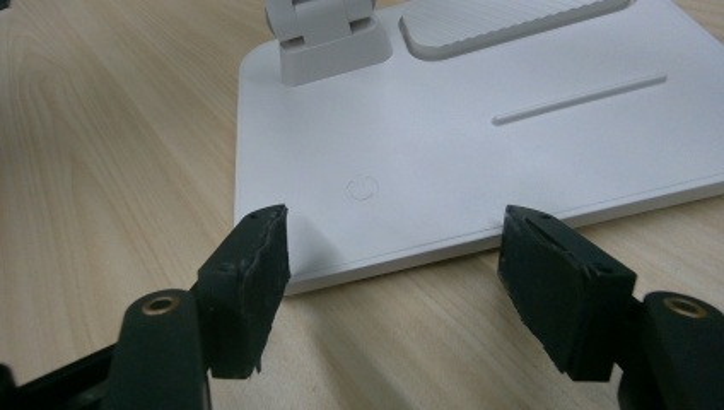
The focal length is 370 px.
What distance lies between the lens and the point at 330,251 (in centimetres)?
11.3

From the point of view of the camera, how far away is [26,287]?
0.470 feet

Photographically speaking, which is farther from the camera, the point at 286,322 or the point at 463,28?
the point at 463,28

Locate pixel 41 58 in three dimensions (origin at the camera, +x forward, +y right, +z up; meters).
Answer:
(0.255, -0.221, 0.101)

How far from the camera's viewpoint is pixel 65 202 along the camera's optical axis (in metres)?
0.166

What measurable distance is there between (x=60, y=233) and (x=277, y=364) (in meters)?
0.119

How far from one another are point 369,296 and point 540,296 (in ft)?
0.171

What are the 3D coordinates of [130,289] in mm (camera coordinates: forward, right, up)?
(133, -83, -31)

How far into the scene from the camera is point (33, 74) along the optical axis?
244 millimetres

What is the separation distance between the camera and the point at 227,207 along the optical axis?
0.145m

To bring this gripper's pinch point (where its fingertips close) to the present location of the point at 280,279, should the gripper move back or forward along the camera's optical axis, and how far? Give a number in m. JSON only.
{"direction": "back", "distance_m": 0.026}

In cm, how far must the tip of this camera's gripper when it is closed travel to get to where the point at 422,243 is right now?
1.2

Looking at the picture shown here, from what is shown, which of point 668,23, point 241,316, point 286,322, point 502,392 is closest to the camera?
point 241,316

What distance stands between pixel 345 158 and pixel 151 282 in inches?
3.27

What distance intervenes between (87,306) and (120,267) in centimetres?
1.6

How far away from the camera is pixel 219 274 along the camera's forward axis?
6.4 cm

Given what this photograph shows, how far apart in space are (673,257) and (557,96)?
6.6 centimetres

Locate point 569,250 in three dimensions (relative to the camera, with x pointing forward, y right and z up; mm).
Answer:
(68, 38, -8)

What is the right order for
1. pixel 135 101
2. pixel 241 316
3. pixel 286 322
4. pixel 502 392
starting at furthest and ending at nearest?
pixel 135 101, pixel 286 322, pixel 502 392, pixel 241 316

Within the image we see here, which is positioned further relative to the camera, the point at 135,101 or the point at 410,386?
the point at 135,101

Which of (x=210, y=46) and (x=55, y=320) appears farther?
(x=210, y=46)

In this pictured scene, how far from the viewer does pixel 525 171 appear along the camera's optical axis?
10.7 cm

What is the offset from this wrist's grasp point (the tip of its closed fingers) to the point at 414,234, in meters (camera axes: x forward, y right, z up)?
(-0.006, 0.006, -0.002)

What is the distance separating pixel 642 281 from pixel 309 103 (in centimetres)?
13.3

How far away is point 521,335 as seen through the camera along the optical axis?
99 millimetres

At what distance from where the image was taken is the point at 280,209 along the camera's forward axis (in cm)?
9.1

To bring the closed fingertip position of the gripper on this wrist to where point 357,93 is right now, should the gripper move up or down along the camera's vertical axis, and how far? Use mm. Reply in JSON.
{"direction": "up", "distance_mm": 54}
